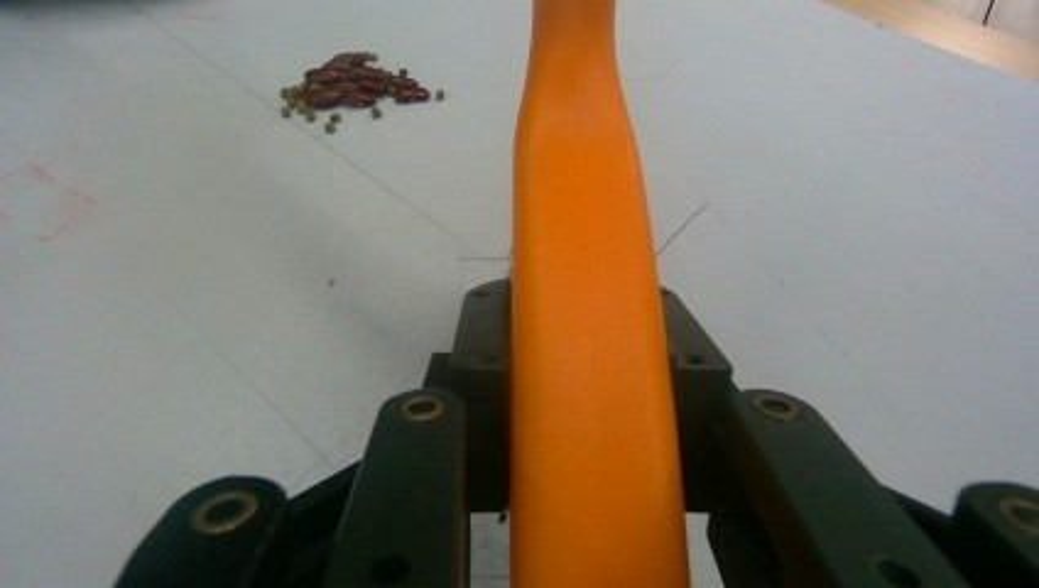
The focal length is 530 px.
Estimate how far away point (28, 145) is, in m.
0.231
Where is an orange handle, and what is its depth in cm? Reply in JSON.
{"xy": [596, 474], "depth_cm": 7.0}
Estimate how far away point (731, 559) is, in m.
0.071
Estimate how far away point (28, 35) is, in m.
0.273
